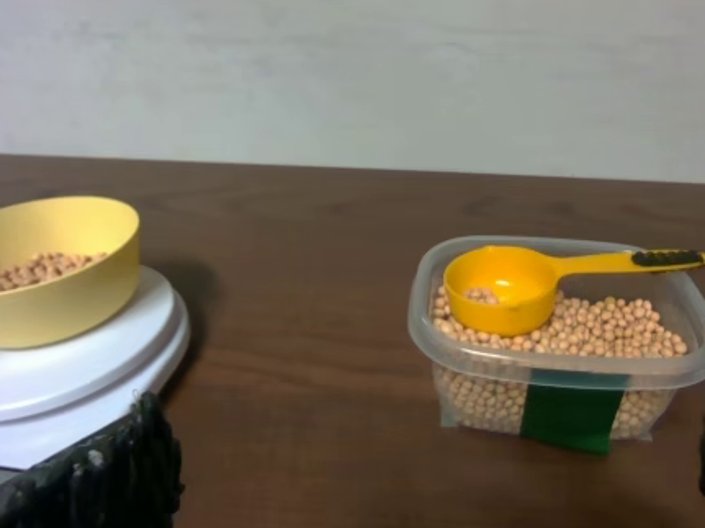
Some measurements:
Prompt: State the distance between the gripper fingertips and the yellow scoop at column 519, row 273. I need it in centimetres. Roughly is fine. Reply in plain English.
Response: The yellow scoop at column 519, row 273 is located 24 cm from the end effector's fingertips.

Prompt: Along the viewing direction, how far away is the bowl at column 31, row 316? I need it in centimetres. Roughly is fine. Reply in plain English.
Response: The depth of the bowl at column 31, row 316 is 28 cm.

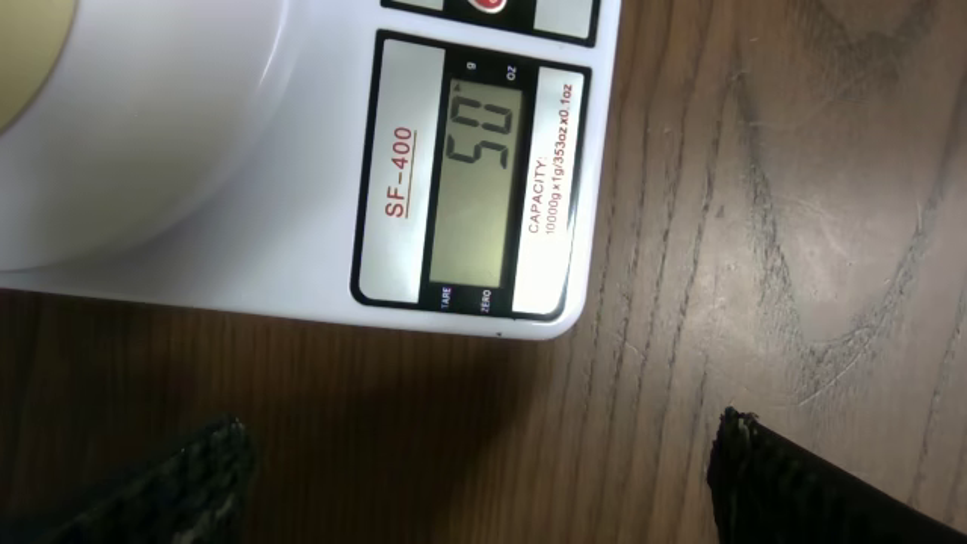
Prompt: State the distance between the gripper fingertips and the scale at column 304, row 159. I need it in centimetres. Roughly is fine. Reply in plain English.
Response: The scale at column 304, row 159 is located 8 cm from the end effector's fingertips.

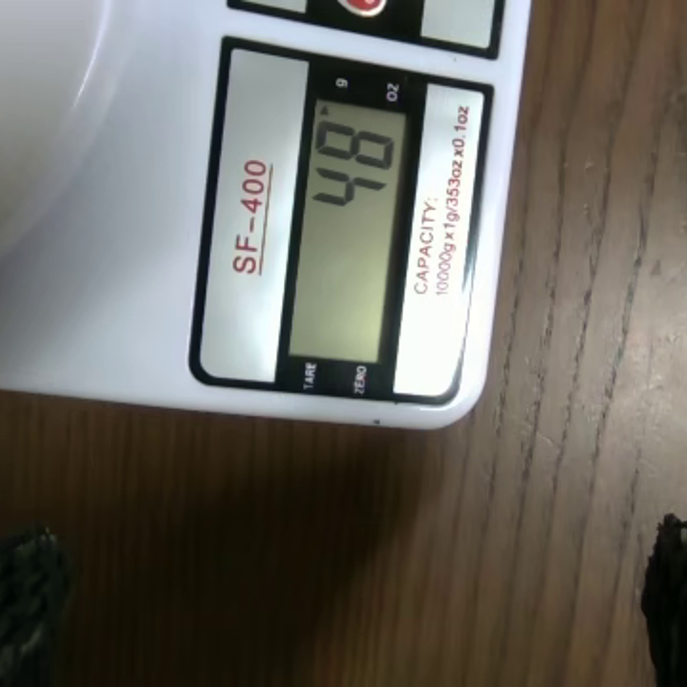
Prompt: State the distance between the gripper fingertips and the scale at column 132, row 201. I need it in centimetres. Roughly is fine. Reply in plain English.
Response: The scale at column 132, row 201 is located 8 cm from the end effector's fingertips.

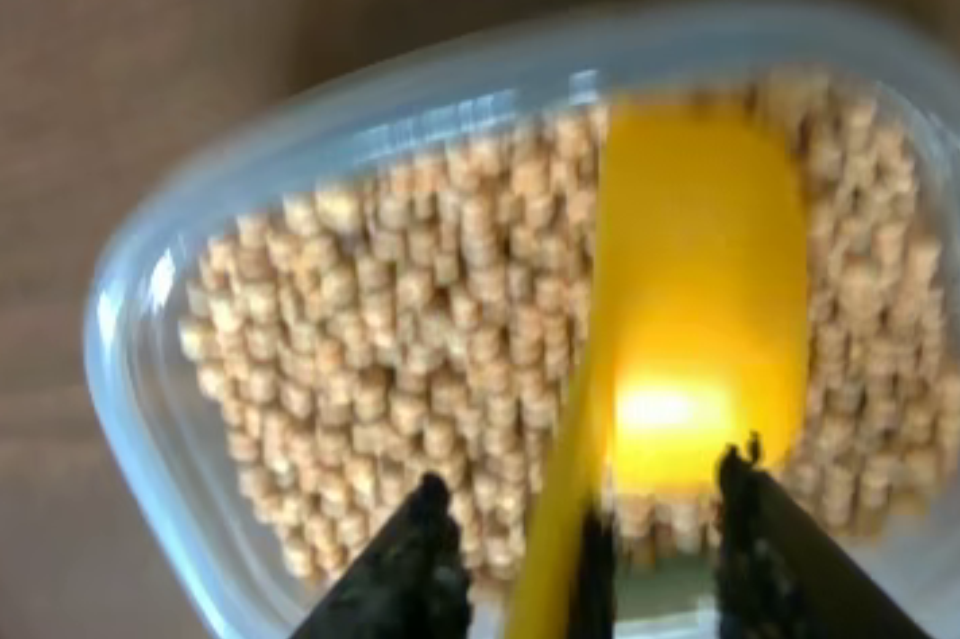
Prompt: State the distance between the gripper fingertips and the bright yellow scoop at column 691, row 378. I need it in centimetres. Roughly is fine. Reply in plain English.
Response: The bright yellow scoop at column 691, row 378 is located 4 cm from the end effector's fingertips.

